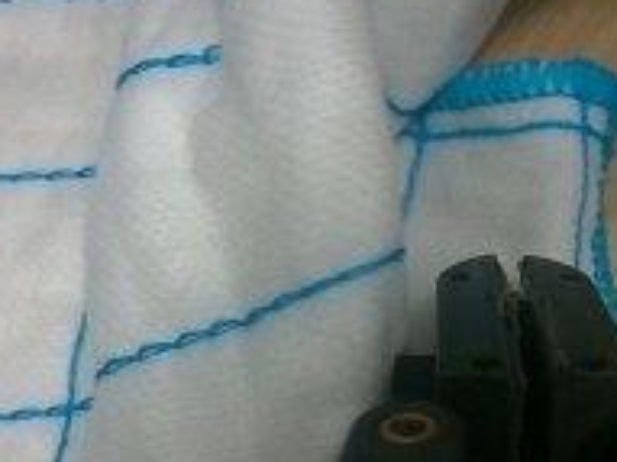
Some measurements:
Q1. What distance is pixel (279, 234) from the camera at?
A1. approx. 9.2 centimetres

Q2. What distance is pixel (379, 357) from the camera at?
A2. approx. 8.8 centimetres

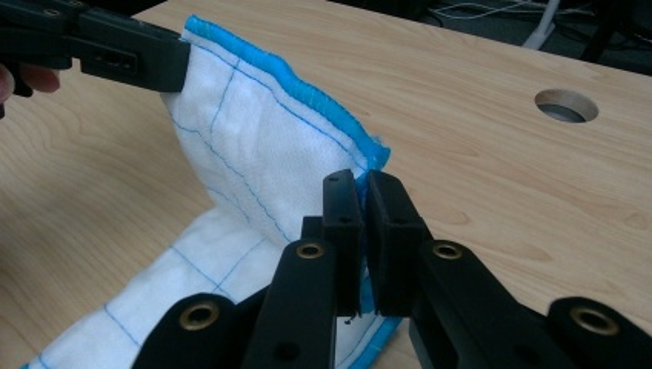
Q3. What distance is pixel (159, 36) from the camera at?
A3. approx. 13.8 centimetres

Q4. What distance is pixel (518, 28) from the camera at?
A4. approx. 162.5 centimetres

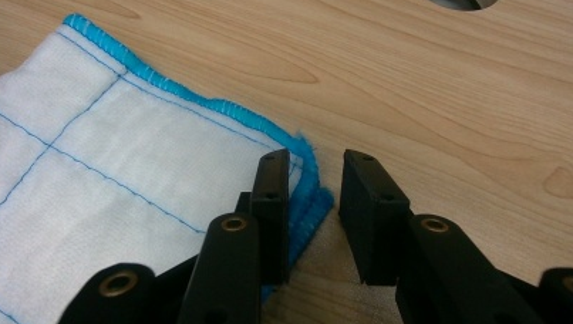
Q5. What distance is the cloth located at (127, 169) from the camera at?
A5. approx. 9.7 centimetres

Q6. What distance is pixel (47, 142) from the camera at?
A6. approx. 9.9 centimetres

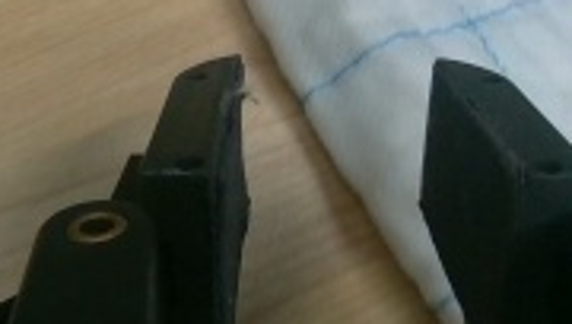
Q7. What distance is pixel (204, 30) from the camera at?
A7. approx. 14.3 centimetres

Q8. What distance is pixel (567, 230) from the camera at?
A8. approx. 7.2 centimetres

